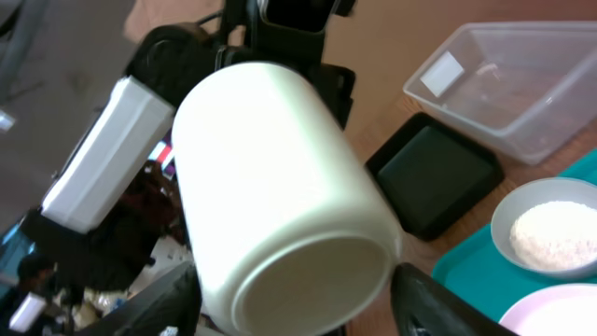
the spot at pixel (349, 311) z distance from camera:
0.10 metres
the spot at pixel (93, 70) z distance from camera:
3.30 metres
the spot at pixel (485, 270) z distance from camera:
0.41 metres
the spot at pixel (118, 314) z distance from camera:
0.06 metres
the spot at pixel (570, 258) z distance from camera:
0.34 metres
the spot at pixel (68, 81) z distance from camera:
3.33 metres
